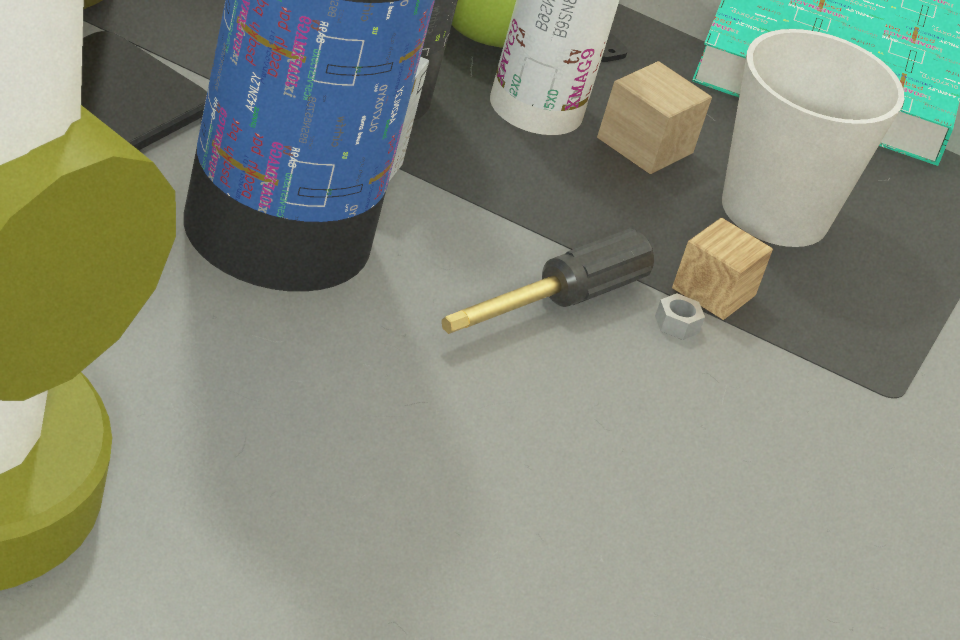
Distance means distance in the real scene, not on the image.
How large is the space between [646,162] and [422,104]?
116 millimetres

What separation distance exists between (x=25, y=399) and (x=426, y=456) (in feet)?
0.721

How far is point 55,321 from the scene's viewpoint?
93.6 cm

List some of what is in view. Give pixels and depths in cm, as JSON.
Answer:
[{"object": "nut", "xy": [679, 316], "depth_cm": 121.7}, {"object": "cube", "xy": [654, 117], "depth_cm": 130.5}]

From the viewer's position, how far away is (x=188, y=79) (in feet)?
4.200

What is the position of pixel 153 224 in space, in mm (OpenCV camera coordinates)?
(-118, -34, 947)

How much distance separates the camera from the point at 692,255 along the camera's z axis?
1.233 metres

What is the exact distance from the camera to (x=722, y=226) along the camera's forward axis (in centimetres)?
124.6

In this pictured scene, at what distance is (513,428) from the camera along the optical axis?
1143 millimetres

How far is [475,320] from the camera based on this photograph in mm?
1173

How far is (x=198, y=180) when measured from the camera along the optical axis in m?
1.177

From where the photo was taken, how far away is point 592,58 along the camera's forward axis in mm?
1308

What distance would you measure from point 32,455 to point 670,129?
16.79 inches

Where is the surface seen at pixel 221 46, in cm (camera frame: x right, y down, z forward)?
(-11.2, -11.8, 113.9)

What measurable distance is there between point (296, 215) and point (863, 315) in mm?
292

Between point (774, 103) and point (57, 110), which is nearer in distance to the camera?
point (57, 110)

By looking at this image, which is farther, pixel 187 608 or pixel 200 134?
pixel 200 134

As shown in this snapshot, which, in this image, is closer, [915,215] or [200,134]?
[200,134]
